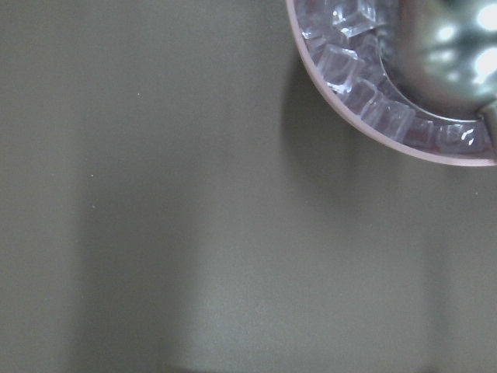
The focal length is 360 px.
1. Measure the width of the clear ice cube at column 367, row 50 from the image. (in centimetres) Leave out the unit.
1.3
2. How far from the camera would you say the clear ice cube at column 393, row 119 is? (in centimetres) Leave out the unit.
20.9
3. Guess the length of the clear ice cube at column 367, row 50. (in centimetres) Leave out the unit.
1.9
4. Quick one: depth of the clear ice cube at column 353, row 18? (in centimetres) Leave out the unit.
22.5
